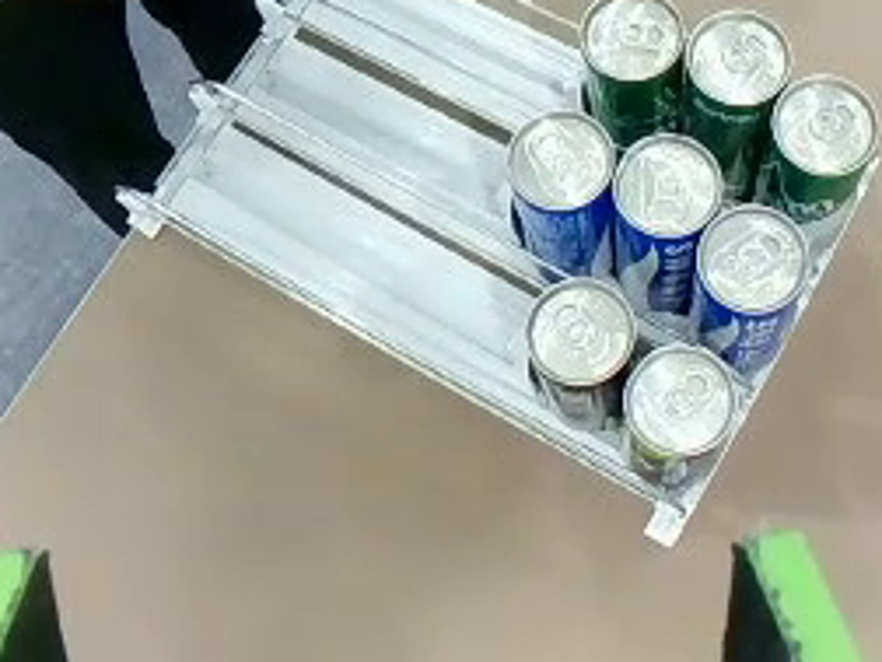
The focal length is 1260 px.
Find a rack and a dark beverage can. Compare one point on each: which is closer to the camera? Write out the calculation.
Rack: pixel (341, 166), depth ~ 75.7 cm
Dark beverage can: pixel (582, 331), depth ~ 57.5 cm
Depths: 57.5 < 75.7
Closer to the camera: dark beverage can
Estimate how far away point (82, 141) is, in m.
1.108
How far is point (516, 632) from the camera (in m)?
0.646
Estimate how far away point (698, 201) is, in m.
0.569
